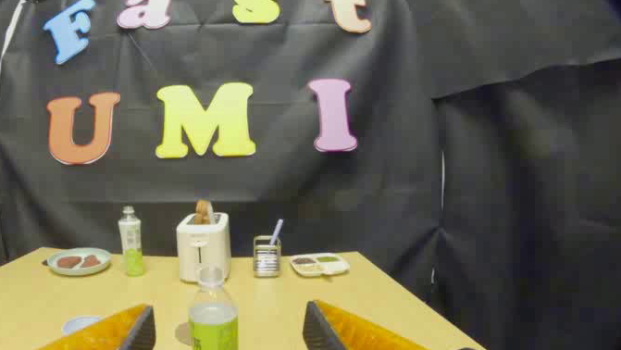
Prompt: distance from the white toaster seen at (202, 246) to the pale green plate seen at (80, 261)?
(A) 26.9 cm
(B) 17.3 cm
(C) 41.8 cm
(D) 11.1 cm
Response: (C) 41.8 cm

Prompt: which of the white toaster seen at (202, 246) and the point at (216, 96) does the camera see from farther away
(A) the point at (216, 96)
(B) the white toaster seen at (202, 246)
Response: (A) the point at (216, 96)

Prompt: Camera-to-pale green plate seen at (80, 261) range?
(A) 64.6 cm
(B) 39.8 cm
Response: (A) 64.6 cm

Prompt: Answer this for the image: the point at (426, 186) closer to the camera than the point at (242, 341)?
(A) No
(B) Yes
Response: (A) No

Prompt: Is the point at (296, 280) further back in the scene than the point at (434, 118)?
(A) Yes
(B) No
Response: (B) No

Prompt: Tell me how far it is between the point at (434, 118) and the point at (174, 318).
(A) 186.2 cm
(B) 120.4 cm
Response: (B) 120.4 cm

